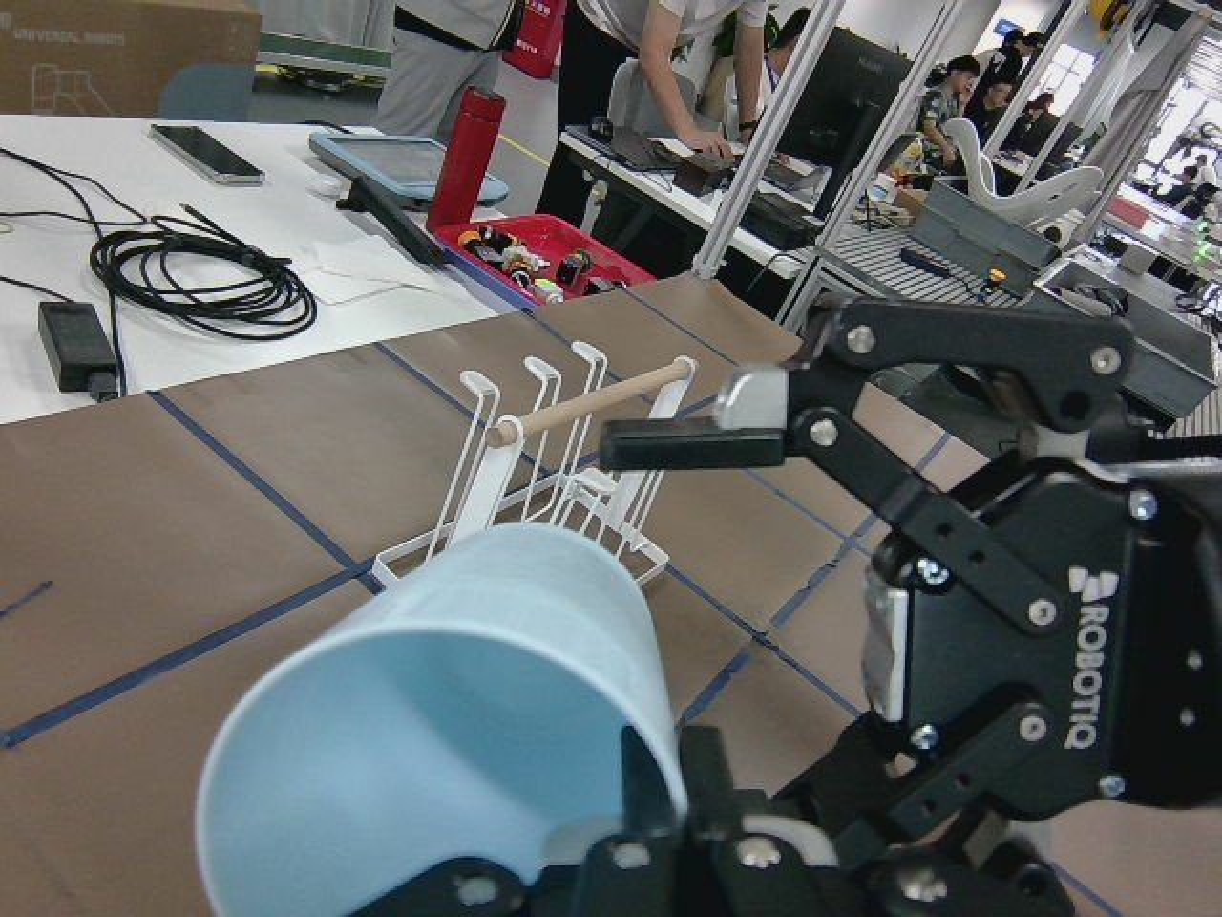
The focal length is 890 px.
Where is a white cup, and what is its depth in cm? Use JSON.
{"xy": [447, 725], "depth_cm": 20.5}
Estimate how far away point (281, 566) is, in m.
0.612
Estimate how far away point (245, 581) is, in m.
0.589
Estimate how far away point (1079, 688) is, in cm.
18.8
